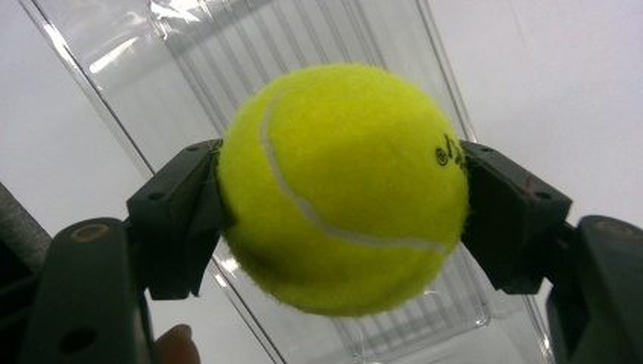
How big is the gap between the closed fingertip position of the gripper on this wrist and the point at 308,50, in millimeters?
82

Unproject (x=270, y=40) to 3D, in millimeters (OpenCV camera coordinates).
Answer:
(-25, -70, 161)

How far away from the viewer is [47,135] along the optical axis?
17.6 centimetres

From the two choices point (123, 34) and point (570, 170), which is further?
point (570, 170)

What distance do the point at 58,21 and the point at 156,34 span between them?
0.05 m

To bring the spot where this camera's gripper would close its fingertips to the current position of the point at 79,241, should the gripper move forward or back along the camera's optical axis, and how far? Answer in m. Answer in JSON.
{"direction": "back", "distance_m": 0.046}

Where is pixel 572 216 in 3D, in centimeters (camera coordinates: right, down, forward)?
(14.6, 2.0, 19.0)

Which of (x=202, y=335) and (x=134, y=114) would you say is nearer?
(x=134, y=114)

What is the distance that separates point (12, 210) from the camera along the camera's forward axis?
0.19 metres

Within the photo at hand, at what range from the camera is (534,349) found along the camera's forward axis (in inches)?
8.60

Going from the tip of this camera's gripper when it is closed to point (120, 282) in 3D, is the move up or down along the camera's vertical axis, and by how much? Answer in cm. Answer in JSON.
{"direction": "down", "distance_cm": 2.1}

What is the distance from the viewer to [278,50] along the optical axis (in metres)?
0.16

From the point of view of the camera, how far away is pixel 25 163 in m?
0.18

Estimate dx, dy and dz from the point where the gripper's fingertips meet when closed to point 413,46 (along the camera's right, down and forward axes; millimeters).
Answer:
(41, -63, 54)

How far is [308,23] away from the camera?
159 millimetres

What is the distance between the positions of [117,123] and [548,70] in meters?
0.23

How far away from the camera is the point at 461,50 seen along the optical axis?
0.16 metres

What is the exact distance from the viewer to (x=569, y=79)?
0.17 meters

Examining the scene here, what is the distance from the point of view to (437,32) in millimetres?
160

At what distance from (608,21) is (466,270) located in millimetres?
147

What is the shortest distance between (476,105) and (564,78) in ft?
0.15

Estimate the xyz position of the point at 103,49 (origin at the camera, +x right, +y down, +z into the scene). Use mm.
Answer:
(-109, -66, 163)

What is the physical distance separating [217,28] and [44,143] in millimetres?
115

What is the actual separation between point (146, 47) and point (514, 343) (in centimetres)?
28.2

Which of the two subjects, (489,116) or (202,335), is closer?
(489,116)
